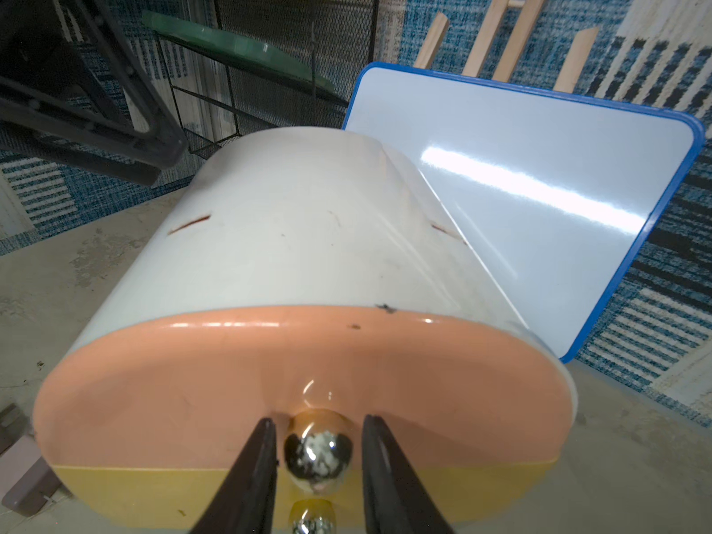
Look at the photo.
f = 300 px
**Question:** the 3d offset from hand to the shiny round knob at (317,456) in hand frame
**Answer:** 0.002 m to the left, then 0.000 m down, then 0.006 m back.

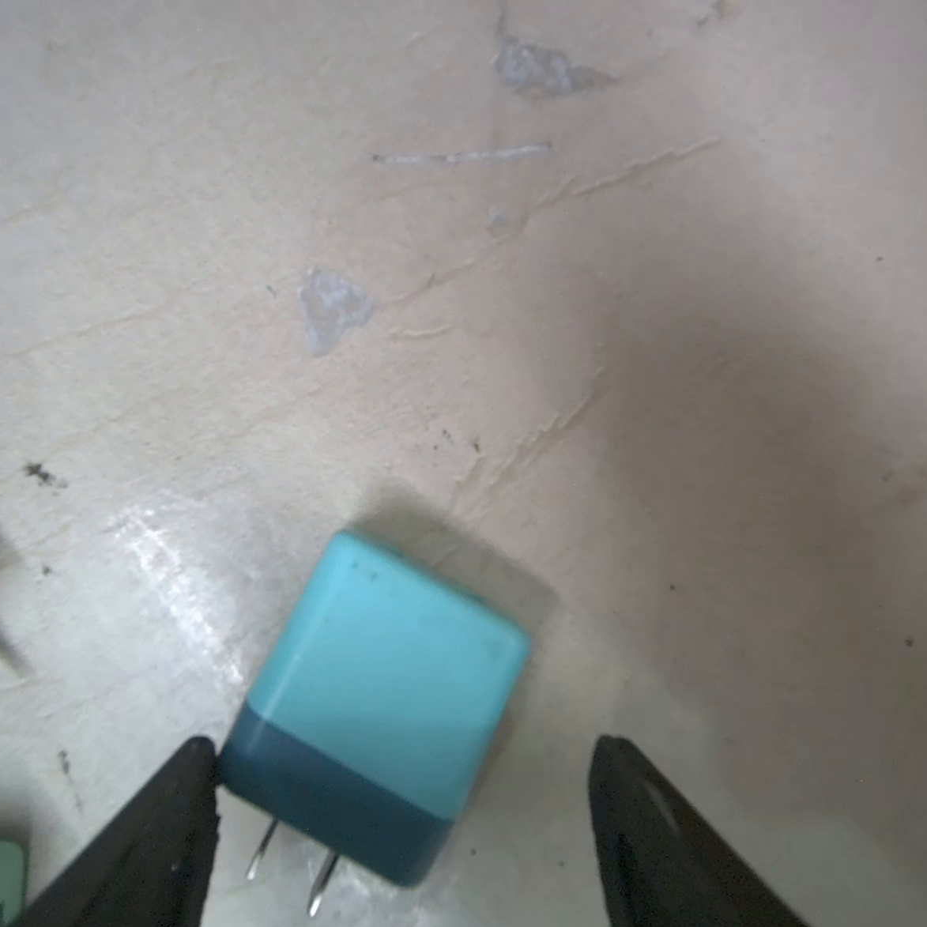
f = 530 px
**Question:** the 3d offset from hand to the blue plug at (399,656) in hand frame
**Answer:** 0.002 m to the left, then 0.020 m up, then 0.007 m forward.

